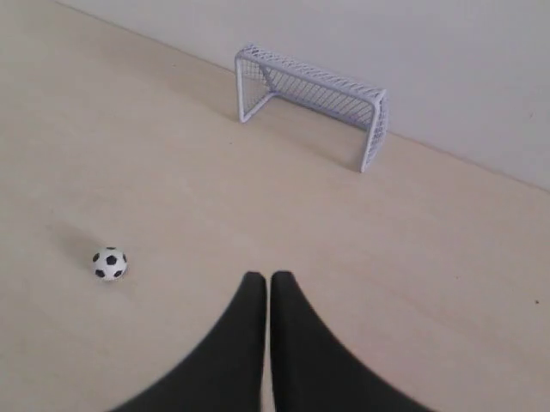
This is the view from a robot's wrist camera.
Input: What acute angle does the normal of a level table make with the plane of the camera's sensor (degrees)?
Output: 52
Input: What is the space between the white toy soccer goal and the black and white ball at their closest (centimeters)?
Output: 26.2
